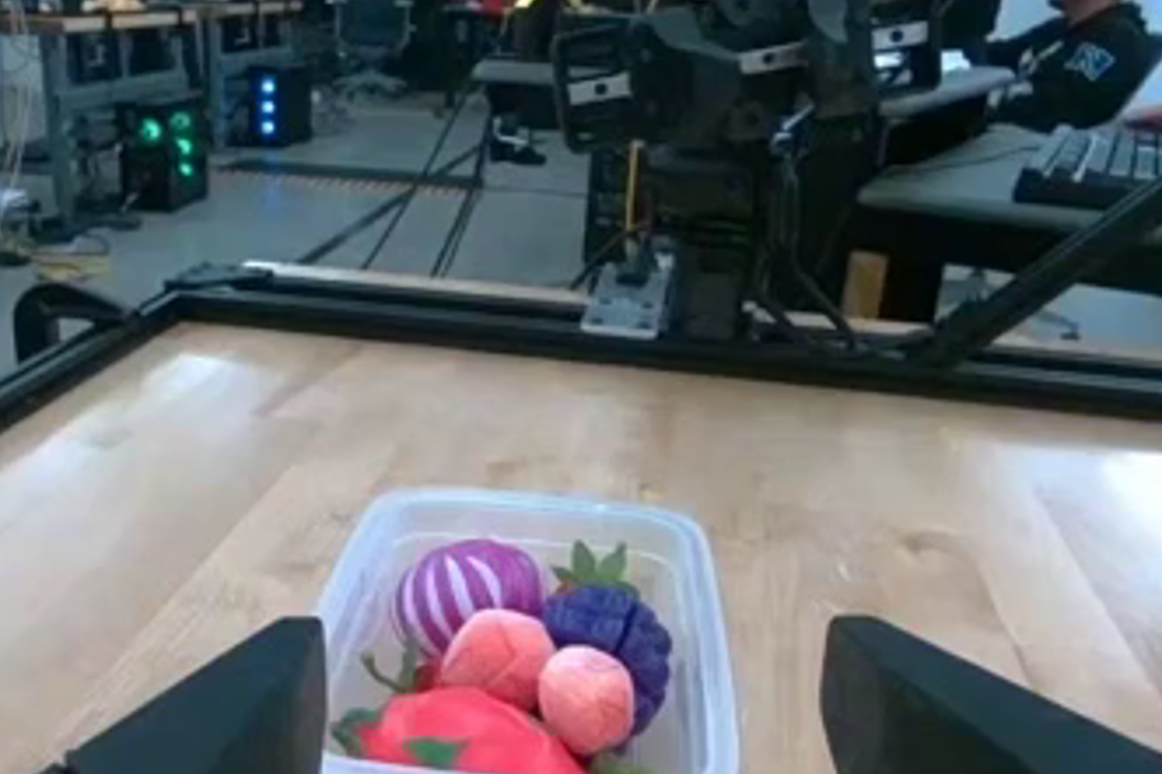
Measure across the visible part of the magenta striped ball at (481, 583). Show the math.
Actual size ≈ 5.3 cm
Opposite edges: (393, 621), (535, 561)
Size in the image = √((535 - 393)² + (621 - 561)²) = 154 px
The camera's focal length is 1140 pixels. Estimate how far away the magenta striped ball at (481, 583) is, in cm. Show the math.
Depth = focal length × actual size / size in the image = 1140 × 5.3 / 154 = 39.2 cm
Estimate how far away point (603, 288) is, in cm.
80.8
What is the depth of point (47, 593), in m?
0.44
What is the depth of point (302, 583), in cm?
46.2
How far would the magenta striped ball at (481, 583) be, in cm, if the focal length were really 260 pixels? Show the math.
Depth = focal length × actual size / size in the image = 260 × 5.3 / 154 = 8.9 cm
